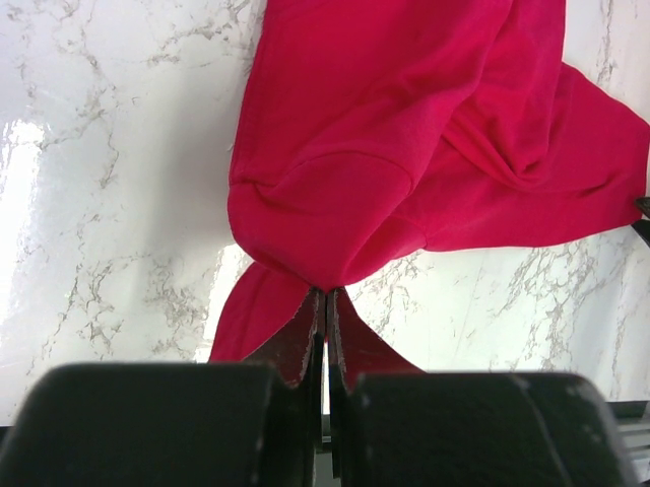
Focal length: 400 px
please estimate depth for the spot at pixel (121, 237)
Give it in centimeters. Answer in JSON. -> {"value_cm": 22.0}
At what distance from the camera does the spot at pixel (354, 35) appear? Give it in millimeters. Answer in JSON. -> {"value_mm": 256}
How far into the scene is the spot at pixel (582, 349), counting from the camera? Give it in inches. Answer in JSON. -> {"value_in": 19.6}
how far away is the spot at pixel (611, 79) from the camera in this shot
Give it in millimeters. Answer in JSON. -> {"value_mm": 418}
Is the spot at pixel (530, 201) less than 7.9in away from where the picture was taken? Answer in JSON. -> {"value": false}
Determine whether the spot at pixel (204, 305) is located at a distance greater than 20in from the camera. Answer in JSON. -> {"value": false}
